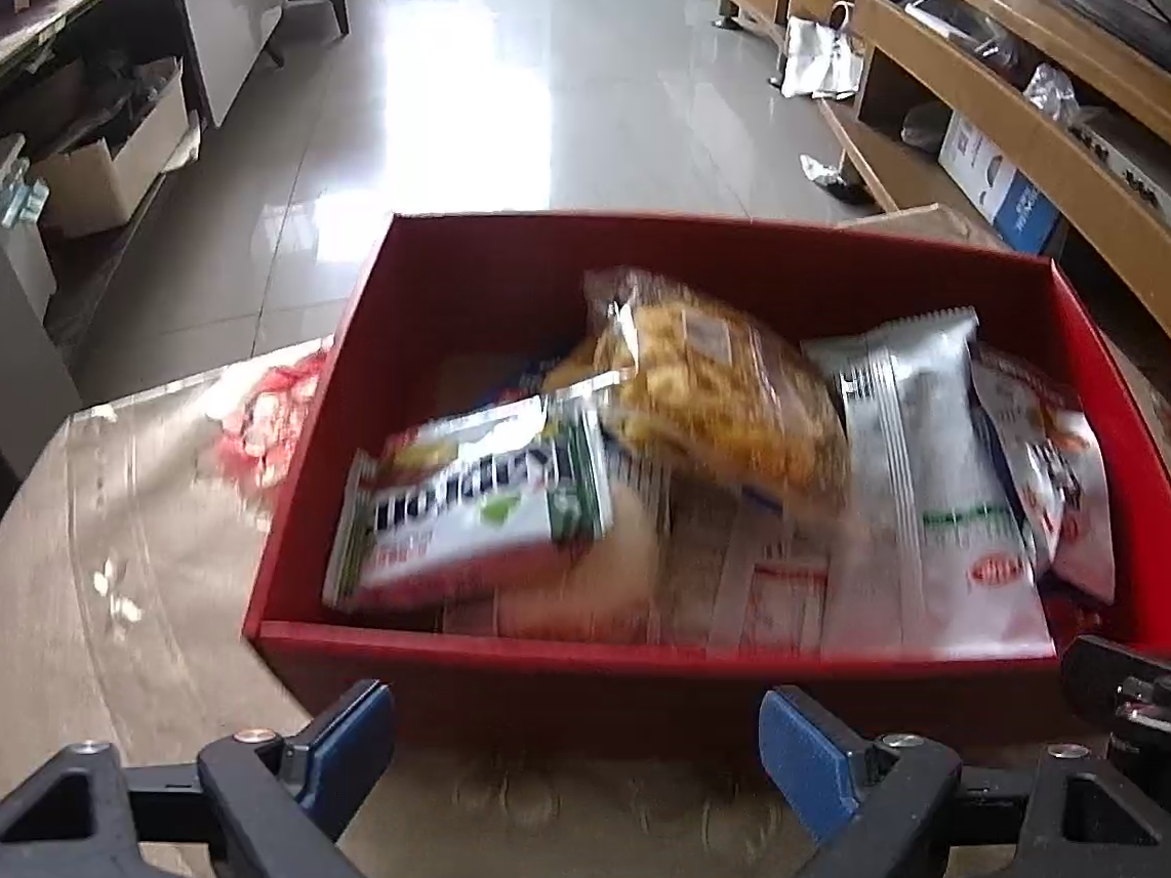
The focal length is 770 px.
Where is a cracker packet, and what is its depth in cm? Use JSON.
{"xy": [714, 398], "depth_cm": 21.4}
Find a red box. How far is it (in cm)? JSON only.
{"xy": [452, 287], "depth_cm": 28.7}
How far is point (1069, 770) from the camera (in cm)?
8.2
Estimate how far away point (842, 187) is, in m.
0.91
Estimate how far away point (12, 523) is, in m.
0.26
